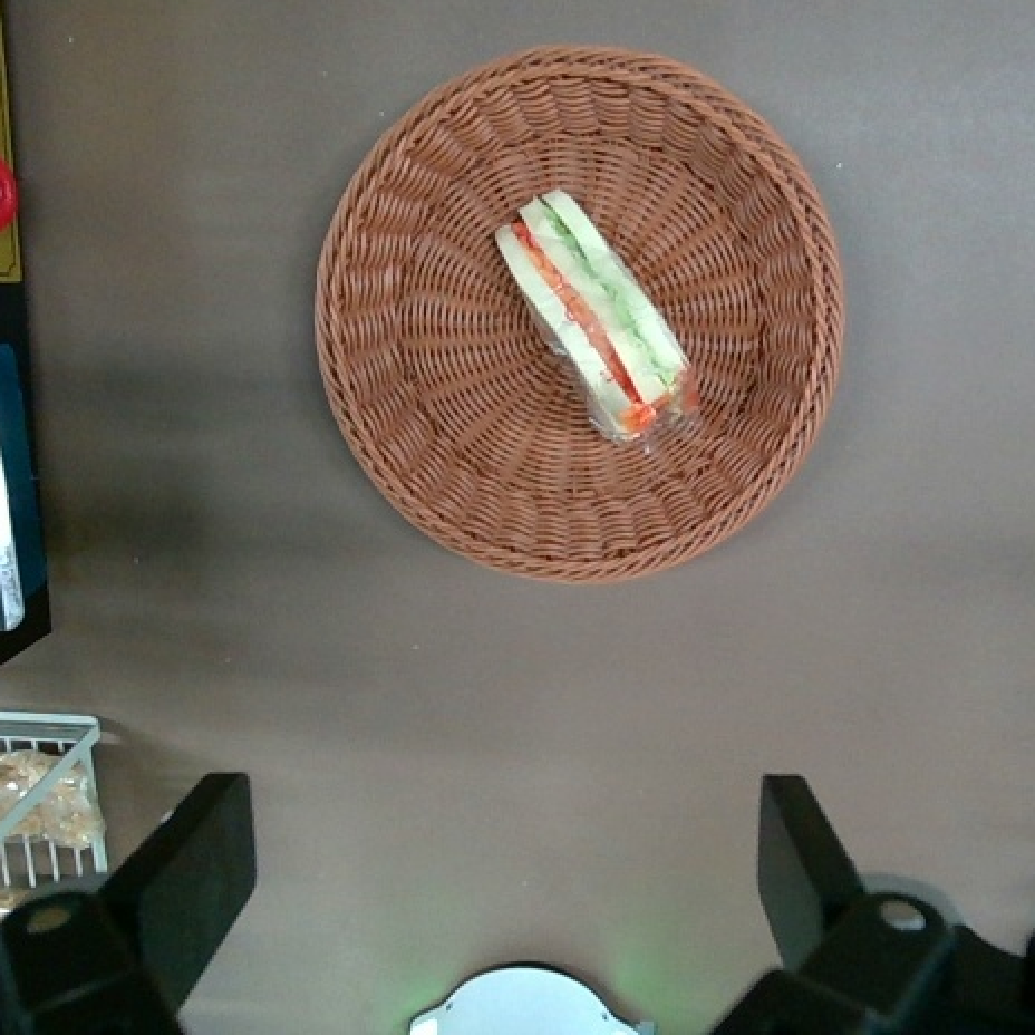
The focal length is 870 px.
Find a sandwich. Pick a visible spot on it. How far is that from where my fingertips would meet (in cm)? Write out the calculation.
Where the fingertips would meet: pixel (512, 788), depth ≈ 16.3 cm
Sandwich: pixel (598, 320), depth ≈ 43.5 cm
Ahead = object depth - fingertip depth = 43.5 - 16.3 = 27.2 cm
Right of the fingertips ≈ 2.3 cm
Down from the fingertips ≈ -14.9 cm
Straight-line distance = sqrt(ahead^2 + right^2 + down^2) = sqrt(27.2^2 + 2.3^2 + (-14.9)^2) = 31.1 cm
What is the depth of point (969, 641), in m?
0.590
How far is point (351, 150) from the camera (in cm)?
50.6
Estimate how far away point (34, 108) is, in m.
0.503
